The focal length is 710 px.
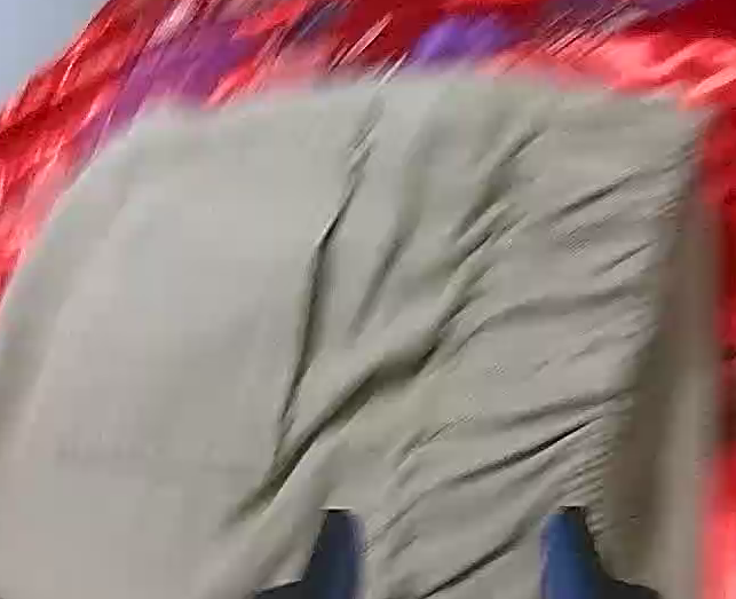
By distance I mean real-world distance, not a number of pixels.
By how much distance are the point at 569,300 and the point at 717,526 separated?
62 millimetres

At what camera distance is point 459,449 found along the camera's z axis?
13.7 cm

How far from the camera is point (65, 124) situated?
22.10 inches

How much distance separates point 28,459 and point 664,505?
20.7 cm

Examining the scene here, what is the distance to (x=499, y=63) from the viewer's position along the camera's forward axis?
286 mm

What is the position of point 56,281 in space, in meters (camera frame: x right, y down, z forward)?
(-0.127, -0.009, 0.266)

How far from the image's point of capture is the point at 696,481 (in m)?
0.14

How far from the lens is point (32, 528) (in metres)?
0.21

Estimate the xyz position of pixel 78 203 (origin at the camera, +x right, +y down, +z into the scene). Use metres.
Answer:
(-0.125, -0.042, 0.283)

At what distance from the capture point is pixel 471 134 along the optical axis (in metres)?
0.18

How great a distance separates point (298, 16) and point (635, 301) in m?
0.37

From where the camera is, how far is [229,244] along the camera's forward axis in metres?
0.21

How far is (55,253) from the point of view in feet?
0.90

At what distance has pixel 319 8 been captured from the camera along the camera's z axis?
1.428ft

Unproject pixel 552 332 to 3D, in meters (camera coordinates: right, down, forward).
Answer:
(0.038, 0.007, 0.142)

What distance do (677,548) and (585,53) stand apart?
202 mm

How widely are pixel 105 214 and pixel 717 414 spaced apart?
0.753 feet
